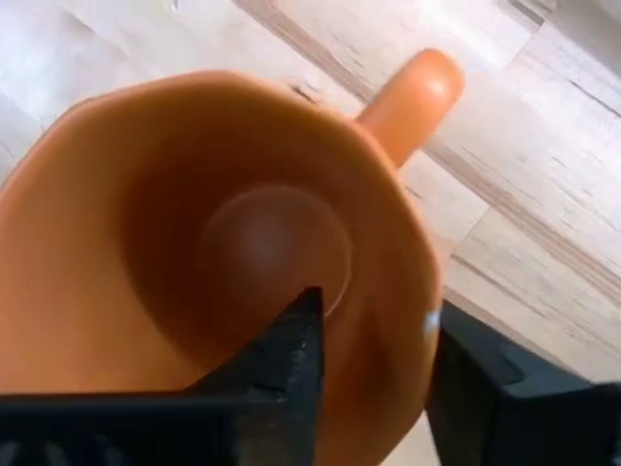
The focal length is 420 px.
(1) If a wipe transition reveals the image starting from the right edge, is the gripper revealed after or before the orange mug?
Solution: Before.
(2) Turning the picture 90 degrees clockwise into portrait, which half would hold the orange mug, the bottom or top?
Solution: Top.
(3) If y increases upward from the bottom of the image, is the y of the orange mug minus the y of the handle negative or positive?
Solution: Negative.
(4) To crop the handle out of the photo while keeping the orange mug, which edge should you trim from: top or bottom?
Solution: Top.
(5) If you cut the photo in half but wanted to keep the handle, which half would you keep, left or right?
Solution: Right.
